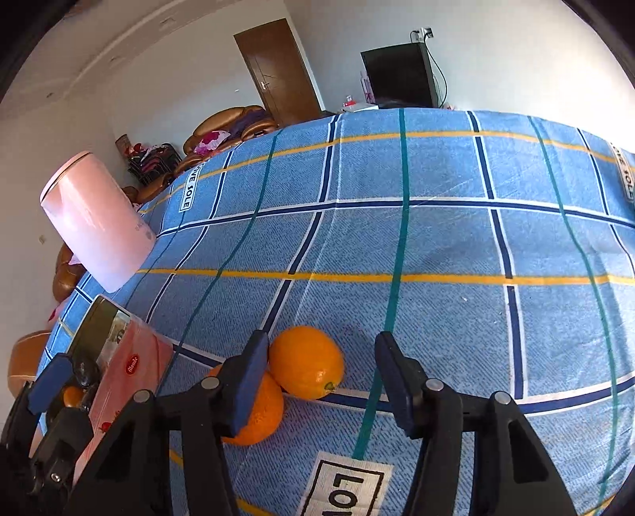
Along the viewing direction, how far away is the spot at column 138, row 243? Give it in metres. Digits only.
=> 0.304
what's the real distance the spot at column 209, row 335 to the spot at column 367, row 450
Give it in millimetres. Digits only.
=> 138
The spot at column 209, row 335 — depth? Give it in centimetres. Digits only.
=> 17.0
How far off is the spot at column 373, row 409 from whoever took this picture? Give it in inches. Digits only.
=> 4.2
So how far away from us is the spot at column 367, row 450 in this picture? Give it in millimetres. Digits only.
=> 92
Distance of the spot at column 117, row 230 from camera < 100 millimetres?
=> no
